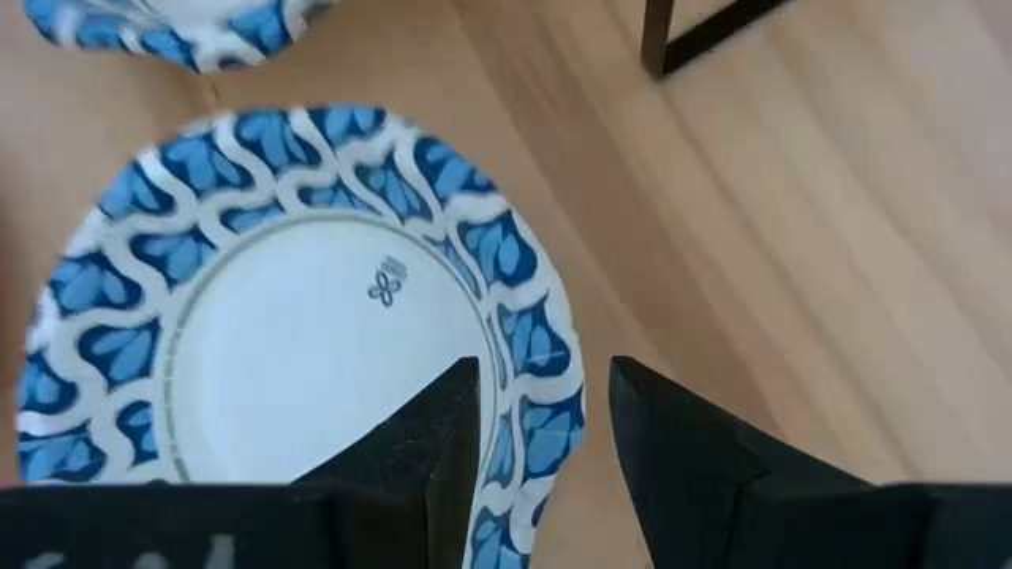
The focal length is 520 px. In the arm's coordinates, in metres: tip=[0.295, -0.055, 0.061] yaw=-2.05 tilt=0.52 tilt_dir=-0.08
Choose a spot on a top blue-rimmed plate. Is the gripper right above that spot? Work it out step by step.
Top blue-rimmed plate: pixel (209, 33)
Where the gripper would land: (564, 371)
Gap right in the image ~ -0.114 m
Gap up in the image ~ 0.107 m
Image right, in the arm's axes = (cos(yaw), sin(yaw)) = (cos(-2.05), sin(-2.05)) = (-0.461, -0.887)
Image up, in the arm's axes = (-sin(yaw), cos(yaw)) = (0.887, -0.461)
Move = gap right * image right + gap up * image up = -0.114 * (-0.461, -0.887) + 0.107 * (0.887, -0.461) = (0.147, 0.052) m
New position = tip + move = (0.295, -0.055) + (0.147, 0.052) = (0.442, -0.003) m
Length of the move = sqrt(0.147**2 + 0.052**2) = 0.156 m
Lined up (within 0.02 m)? 0.156 >= 0.02, so no
